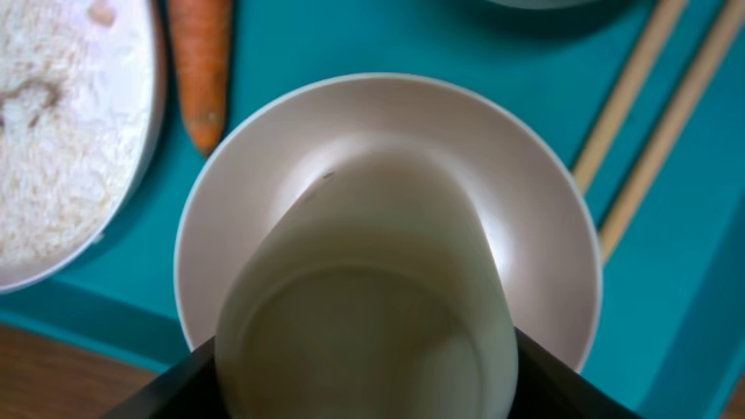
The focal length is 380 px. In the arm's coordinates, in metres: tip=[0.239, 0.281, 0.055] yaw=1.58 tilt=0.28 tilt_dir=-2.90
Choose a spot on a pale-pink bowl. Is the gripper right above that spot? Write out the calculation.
Pale-pink bowl: pixel (384, 105)
Spot straight below the gripper: (378, 270)
Offset right in the image ≈ 0.003 m
Offset up in the image ≈ 0.061 m
Image right, in the arm's axes = (cos(yaw), sin(yaw)) = (cos(1.58), sin(1.58)) = (-0.009, 1.000)
Image up, in the arm's axes = (-sin(yaw), cos(yaw)) = (-1.000, -0.009)
Move = offset right × image right + offset up × image up = 0.003 × (-0.009, 1.000) + 0.061 × (-1.000, -0.009) = (-0.061, 0.002) m
Target = tip + move = (0.239, 0.281) + (-0.061, 0.002) = (0.178, 0.283) m
Distance to move = √((-0.061)² + 0.002²) = 0.061 m
Lined up (within 0.02 m)? 0.061 ≥ 0.02, so no
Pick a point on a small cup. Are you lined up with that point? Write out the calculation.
Small cup: pixel (367, 314)
Spot straight below the gripper: (378, 270)
Offset right in the image ≈ 0.002 m
Offset up in the image ≈ 0.023 m (measured parallel to the ground, though from here the point appears below the landing spot)
Image right, in the arm's axes = (cos(yaw), sin(yaw)) = (cos(1.58), sin(1.58)) = (-0.009, 1.000)
Image up, in the arm's axes = (-sin(yaw), cos(yaw)) = (-1.000, -0.009)
Move = offset right × image right + offset up × image up = 0.002 × (-0.009, 1.000) + 0.023 × (-1.000, -0.009) = (-0.023, 0.002) m
Target = tip + move = (0.239, 0.281) + (-0.023, 0.002) = (0.216, 0.283) m
Distance to move = √((-0.023)² + 0.002²) = 0.023 m
Lined up (within 0.02 m)? 0.023 ≥ 0.02, so no
